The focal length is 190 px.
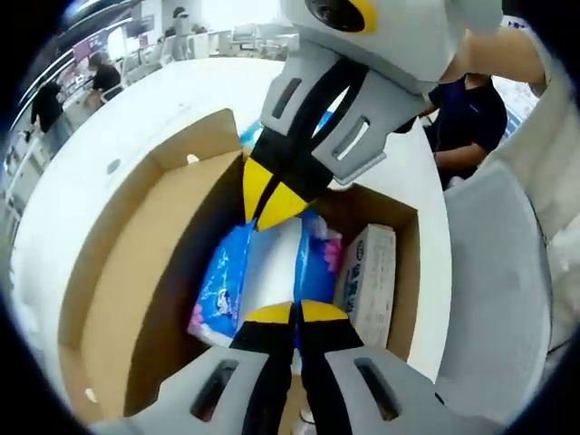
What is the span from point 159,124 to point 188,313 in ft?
1.244

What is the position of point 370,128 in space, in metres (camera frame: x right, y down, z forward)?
(0.036, -0.043, 0.083)

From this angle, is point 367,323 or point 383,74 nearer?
point 383,74

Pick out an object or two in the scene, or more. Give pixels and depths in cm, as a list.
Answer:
- white carton [367,281]: 12.7 cm
- blue-and-white soft plastic pack [221,285]: 11.5 cm

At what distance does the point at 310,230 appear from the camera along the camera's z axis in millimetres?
148

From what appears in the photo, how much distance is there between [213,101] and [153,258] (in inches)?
15.29

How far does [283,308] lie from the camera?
0.097m

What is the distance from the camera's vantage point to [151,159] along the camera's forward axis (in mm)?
188

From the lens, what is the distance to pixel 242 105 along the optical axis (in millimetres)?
342

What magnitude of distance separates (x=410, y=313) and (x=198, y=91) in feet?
1.905

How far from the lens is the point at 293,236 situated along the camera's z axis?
0.144 m

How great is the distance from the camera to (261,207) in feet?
0.418

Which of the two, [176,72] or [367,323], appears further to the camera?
[176,72]

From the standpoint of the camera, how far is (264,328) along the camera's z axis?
75mm

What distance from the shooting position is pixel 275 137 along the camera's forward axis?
102mm

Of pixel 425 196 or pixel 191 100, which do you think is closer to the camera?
pixel 425 196

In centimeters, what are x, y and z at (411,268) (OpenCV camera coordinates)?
(8.4, 3.9, 11.8)

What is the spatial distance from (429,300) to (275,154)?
243mm
